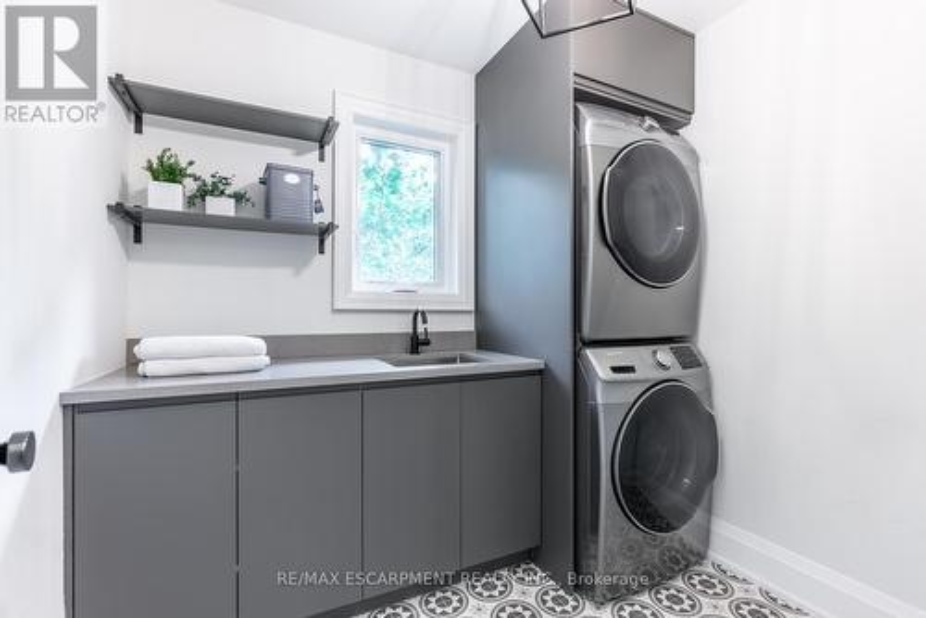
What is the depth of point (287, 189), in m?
1.82
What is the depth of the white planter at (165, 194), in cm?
161.8
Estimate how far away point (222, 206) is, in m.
1.72
